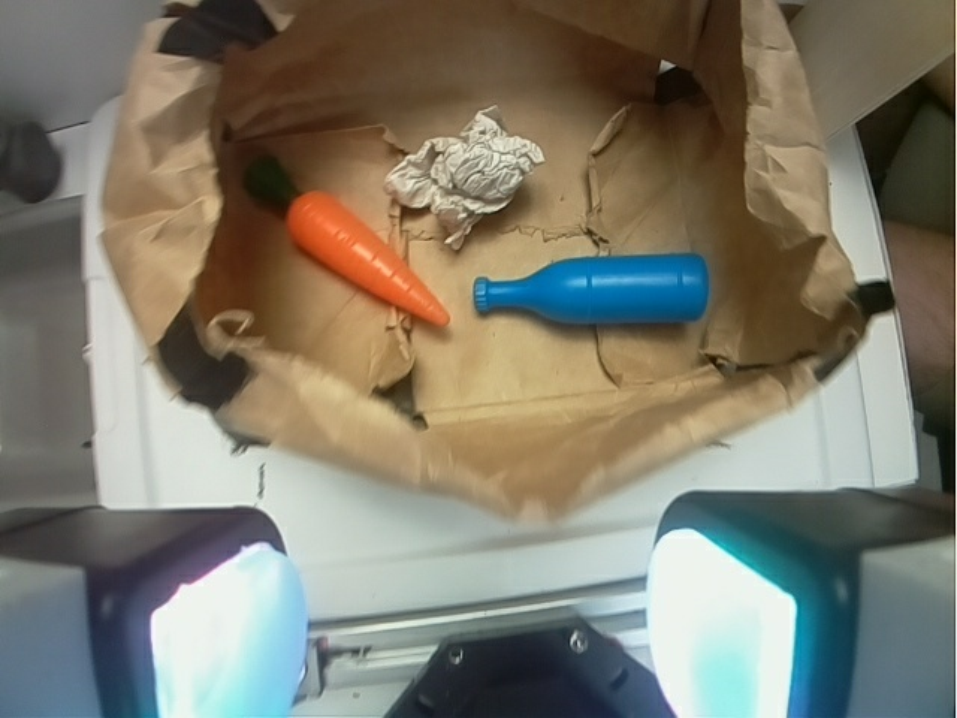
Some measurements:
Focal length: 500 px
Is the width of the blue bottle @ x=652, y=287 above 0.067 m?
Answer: no
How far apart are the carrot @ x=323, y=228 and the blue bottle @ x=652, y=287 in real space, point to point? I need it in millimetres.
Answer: 157 mm
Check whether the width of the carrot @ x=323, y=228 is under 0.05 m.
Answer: yes
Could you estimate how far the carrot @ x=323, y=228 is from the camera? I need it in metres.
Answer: 0.232 m
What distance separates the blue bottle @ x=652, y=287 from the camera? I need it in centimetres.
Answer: 22.7 cm
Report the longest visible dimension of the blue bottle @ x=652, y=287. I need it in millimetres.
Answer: 109 mm
